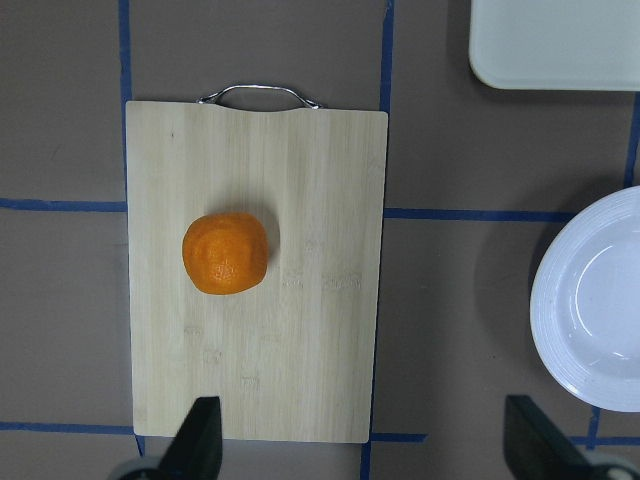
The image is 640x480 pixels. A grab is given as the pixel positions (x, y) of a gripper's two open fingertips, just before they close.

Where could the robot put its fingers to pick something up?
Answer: [[174, 253], [276, 251]]

